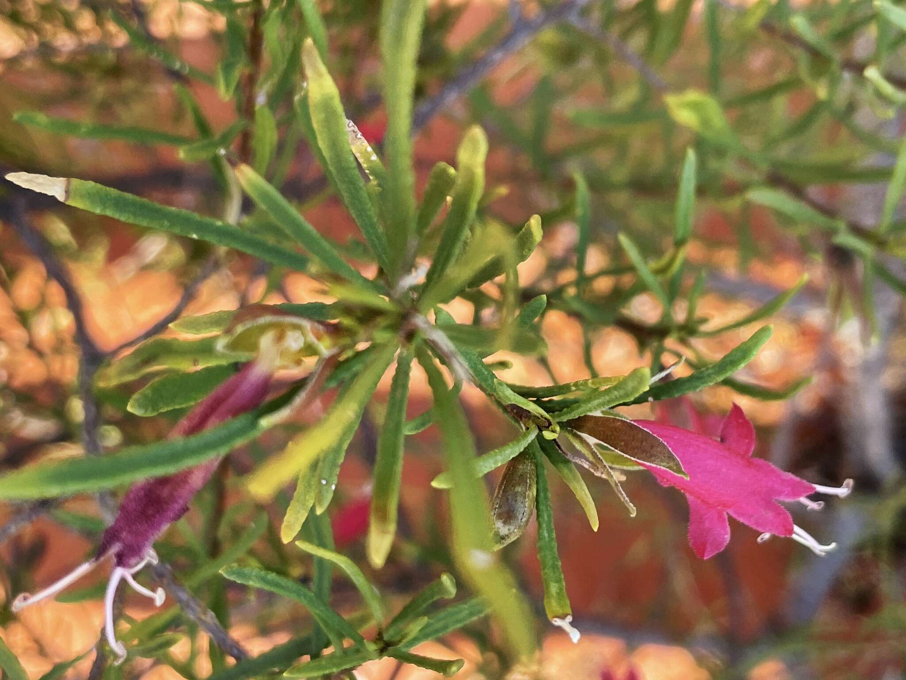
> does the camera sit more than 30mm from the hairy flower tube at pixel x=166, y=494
Yes.
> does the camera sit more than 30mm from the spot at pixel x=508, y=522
Yes.
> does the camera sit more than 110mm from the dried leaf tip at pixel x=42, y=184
No.
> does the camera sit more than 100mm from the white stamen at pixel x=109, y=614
No.
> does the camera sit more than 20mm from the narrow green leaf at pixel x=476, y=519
Yes.
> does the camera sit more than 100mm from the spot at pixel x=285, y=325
No.
